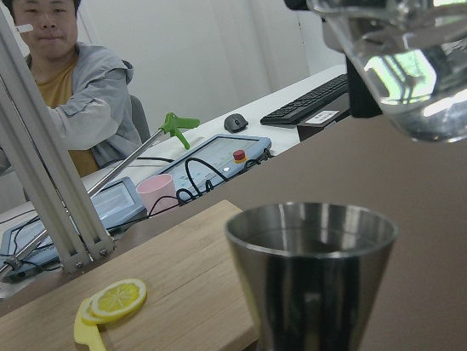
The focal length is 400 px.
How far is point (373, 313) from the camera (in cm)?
36.0
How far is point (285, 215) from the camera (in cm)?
17.0
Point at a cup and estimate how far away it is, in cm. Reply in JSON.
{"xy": [310, 261], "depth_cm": 10.9}
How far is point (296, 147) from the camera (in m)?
0.746
